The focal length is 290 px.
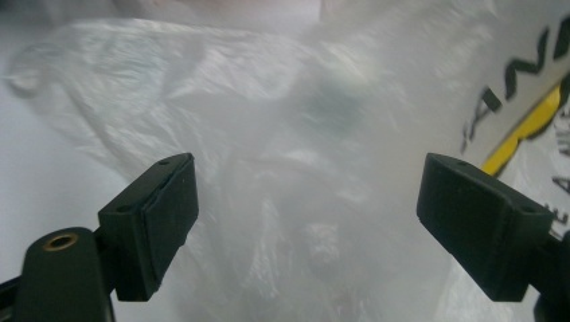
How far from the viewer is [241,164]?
209 millimetres

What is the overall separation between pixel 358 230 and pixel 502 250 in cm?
13.1

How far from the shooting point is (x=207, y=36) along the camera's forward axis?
0.287m

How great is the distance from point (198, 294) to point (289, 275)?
5.2cm

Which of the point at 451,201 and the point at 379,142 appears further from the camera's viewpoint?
the point at 379,142

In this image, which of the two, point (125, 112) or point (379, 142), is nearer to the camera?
point (125, 112)

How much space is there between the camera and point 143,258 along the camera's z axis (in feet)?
0.217

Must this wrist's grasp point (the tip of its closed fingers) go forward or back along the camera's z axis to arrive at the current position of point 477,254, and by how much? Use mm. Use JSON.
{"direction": "back", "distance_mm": 38}

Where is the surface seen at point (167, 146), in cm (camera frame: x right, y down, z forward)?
(-8.2, -1.0, 20.5)

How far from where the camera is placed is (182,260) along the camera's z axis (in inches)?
6.49

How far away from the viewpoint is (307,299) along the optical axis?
6.51 inches

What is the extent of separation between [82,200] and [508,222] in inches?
7.98

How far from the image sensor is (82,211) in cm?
17.0

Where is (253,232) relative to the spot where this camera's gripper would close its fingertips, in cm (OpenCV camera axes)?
(-2.8, 3.8, 6.8)

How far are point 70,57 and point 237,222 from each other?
0.199 m

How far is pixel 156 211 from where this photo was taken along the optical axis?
0.233 ft

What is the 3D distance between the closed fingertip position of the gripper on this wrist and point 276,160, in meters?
0.105

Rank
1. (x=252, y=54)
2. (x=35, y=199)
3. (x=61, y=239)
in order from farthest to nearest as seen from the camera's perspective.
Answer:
(x=252, y=54)
(x=35, y=199)
(x=61, y=239)

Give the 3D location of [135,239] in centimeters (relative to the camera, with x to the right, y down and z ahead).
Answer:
(-3.2, 1.7, 6.3)

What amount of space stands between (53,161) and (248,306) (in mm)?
152

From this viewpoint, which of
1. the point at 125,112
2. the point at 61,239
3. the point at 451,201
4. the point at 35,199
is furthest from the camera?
the point at 125,112

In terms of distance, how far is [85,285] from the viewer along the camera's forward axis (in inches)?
1.96

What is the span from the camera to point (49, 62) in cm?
23.0

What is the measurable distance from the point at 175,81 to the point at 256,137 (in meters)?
0.087

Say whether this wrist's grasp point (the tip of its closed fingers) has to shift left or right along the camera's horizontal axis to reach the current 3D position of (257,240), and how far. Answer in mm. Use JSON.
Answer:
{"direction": "left", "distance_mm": 25}

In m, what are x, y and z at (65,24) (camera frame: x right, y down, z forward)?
(-0.195, -0.121, 0.258)
